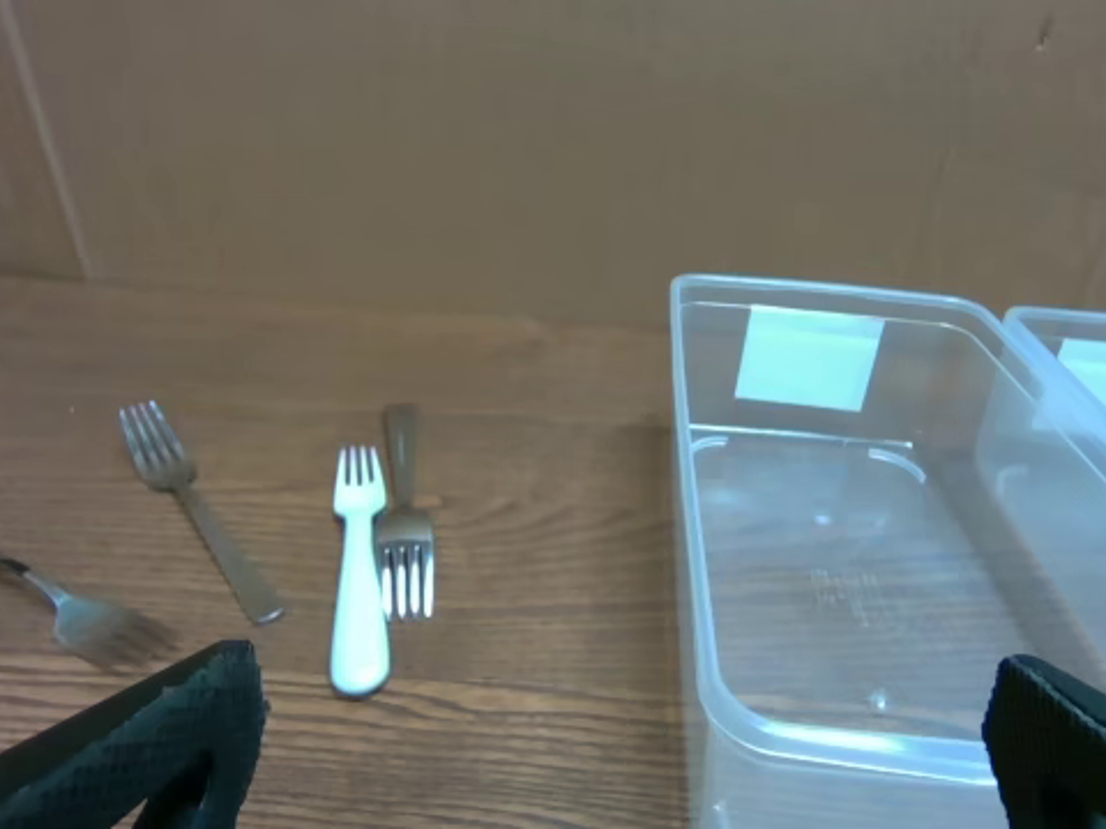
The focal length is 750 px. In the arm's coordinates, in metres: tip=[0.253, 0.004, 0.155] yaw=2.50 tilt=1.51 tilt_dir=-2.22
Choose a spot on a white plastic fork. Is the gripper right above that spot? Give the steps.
White plastic fork: pixel (358, 641)
Where the gripper would land: below the image
Error right in the image ≈ -0.093 m
Error up in the image ≈ 0.150 m
Image right, in the arm's axes = (cos(yaw), sin(yaw)) = (cos(2.50), sin(2.50)) = (-0.801, 0.598)
Image up, in the arm's axes = (-sin(yaw), cos(yaw)) = (-0.598, -0.801)
Move = error right × image right + error up × image up = -0.093 × (-0.801, 0.598) + 0.150 × (-0.598, -0.801) = (-0.015, -0.176) m
New position = tip + move = (0.253, 0.004) + (-0.015, -0.176) = (0.238, -0.172) m
Distance to move = √((-0.015)² + (-0.176)²) = 0.177 m
Lined up (within 0.02 m)? 0.177 ≥ 0.02, so no
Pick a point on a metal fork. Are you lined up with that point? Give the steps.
Metal fork: pixel (162, 464)
Where the gripper would land: below the image
Error right in the image ≈ -0.234 m
Error up in the image ≈ 0.265 m
Image right, in the arm's axes = (cos(yaw), sin(yaw)) = (cos(2.50), sin(2.50)) = (-0.801, 0.598)
Image up, in the arm's axes = (-sin(yaw), cos(yaw)) = (-0.598, -0.801)
Move = error right × image right + error up × image up = -0.234 × (-0.801, 0.598) + 0.265 × (-0.598, -0.801) = (0.029, -0.352) m
New position = tip + move = (0.253, 0.004) + (0.029, -0.352) = (0.282, -0.348) m
Distance to move = √(0.029² + (-0.352)²) = 0.353 m
Lined up (within 0.02 m)? 0.353 ≥ 0.02, so no
